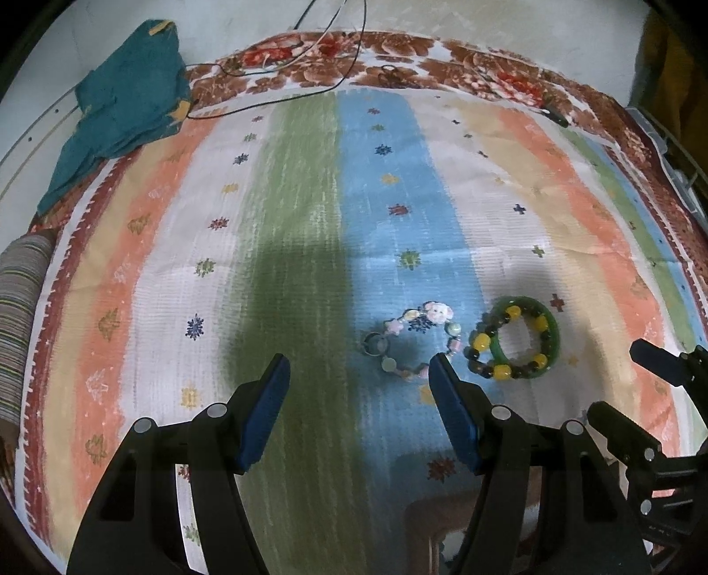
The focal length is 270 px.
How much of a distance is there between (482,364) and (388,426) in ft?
0.277

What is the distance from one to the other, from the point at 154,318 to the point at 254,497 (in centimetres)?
17.5

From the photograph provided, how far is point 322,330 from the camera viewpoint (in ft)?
0.668

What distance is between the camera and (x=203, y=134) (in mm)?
348

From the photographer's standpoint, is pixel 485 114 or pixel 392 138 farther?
pixel 485 114

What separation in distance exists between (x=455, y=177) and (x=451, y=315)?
7.08 inches

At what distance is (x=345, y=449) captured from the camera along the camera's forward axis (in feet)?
0.525

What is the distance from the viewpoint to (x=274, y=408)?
9.7 centimetres

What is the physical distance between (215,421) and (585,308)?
0.311 m

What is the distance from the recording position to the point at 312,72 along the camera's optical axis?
45.5cm

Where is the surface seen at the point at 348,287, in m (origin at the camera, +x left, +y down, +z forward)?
(0.008, -0.004, 0.222)

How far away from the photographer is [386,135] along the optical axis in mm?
331

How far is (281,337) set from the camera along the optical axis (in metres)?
0.198

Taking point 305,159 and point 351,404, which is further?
point 305,159

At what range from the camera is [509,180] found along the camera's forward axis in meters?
0.294

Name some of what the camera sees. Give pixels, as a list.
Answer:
- teal cloth (124,111)
- striped roll (20,319)

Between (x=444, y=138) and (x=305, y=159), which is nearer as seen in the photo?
(x=305, y=159)

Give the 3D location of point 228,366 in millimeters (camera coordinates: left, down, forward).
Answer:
(98, 56, 184)
